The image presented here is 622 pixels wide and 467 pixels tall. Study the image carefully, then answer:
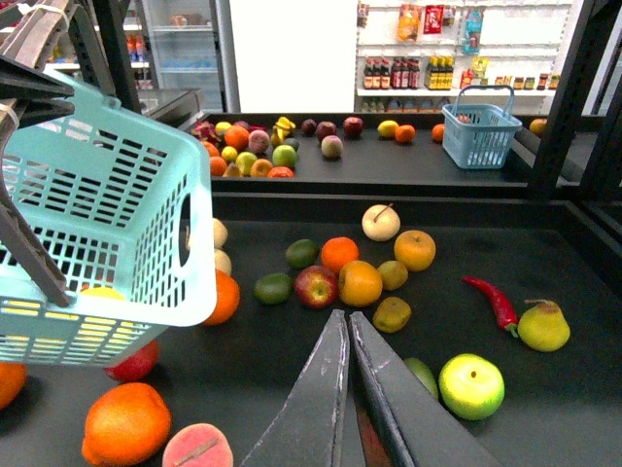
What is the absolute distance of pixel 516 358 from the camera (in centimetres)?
62.1

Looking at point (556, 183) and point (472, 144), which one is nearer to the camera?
point (556, 183)

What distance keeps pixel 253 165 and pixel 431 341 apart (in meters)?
0.811

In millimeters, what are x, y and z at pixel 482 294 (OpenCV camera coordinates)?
(337, 110, 758)

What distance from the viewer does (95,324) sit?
0.341m

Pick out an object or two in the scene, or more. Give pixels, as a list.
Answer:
- lemon (102, 293)

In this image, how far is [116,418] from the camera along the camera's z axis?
0.451m

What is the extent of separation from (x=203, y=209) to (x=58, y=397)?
384 millimetres

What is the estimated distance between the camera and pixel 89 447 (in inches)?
17.93

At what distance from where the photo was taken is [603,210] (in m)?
0.912

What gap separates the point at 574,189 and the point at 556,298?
0.383 meters

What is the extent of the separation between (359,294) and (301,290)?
0.105m

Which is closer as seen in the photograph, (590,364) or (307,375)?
(307,375)

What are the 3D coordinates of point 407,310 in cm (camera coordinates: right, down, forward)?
(16.8, 12.7, 67.6)

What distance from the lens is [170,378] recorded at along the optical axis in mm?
600

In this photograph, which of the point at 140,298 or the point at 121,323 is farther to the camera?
the point at 140,298

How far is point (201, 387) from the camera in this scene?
587 millimetres

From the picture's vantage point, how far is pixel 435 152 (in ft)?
4.693
